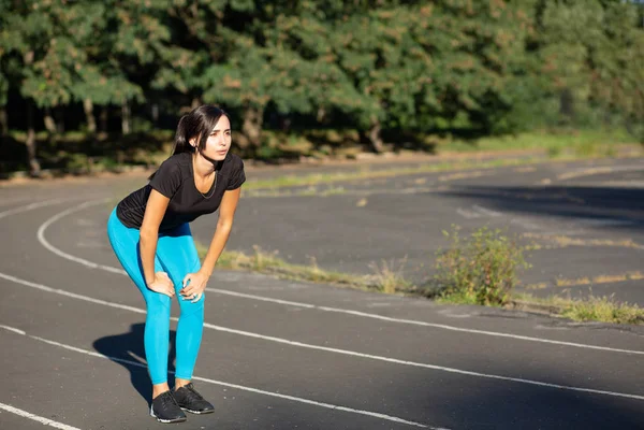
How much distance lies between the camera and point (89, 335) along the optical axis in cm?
988

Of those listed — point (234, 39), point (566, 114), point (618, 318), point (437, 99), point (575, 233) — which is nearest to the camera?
point (618, 318)

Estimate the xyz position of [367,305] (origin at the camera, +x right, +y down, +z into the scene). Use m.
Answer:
(0.53, 1.06, 11.57)

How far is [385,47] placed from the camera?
151 ft

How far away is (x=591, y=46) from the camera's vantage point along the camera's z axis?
6744cm

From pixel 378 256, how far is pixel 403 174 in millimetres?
22691

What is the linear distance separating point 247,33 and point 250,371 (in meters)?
35.7

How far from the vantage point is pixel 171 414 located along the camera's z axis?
21.2 feet

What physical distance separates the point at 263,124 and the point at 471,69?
13780 millimetres

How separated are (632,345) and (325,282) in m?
5.24

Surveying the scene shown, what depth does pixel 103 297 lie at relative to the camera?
1234 cm

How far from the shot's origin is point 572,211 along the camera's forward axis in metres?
23.6

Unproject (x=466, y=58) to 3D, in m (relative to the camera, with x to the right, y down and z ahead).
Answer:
(7.28, -7.87, 50.00)

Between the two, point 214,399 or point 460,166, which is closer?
point 214,399

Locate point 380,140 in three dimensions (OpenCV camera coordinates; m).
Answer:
(3.16, -4.03, 53.59)

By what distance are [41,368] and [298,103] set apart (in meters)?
32.5

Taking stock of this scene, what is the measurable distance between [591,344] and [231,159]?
4490 mm

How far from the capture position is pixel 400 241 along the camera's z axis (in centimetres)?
1809

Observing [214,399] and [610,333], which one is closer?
[214,399]

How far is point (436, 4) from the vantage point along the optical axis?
167 ft

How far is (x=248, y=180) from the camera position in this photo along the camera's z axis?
1436 inches

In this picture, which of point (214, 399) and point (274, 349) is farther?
point (274, 349)

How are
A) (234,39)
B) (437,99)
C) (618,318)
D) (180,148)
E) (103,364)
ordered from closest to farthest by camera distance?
(180,148) → (103,364) → (618,318) → (234,39) → (437,99)
